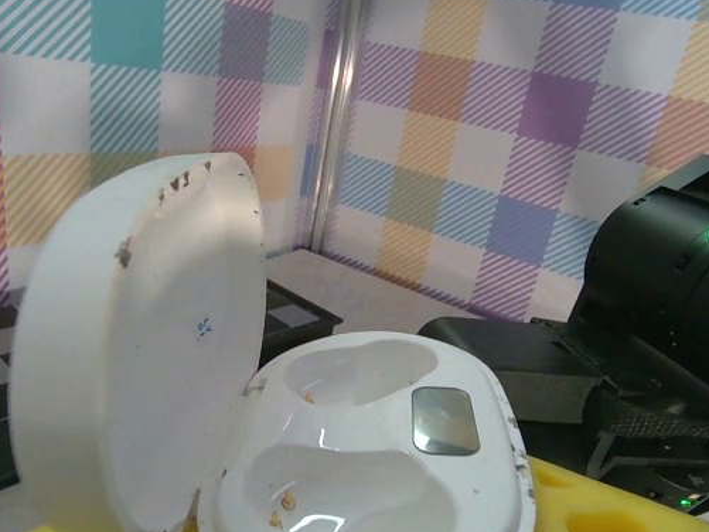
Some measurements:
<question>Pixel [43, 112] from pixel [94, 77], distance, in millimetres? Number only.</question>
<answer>64</answer>
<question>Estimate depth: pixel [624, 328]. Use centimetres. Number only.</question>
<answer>21.0</answer>
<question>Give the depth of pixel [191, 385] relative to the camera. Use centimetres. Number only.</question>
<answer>7.6</answer>
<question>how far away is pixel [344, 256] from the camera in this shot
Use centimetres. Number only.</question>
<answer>98.3</answer>
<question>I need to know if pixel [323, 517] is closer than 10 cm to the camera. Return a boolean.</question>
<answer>true</answer>
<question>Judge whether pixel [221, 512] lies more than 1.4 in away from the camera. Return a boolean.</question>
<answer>true</answer>
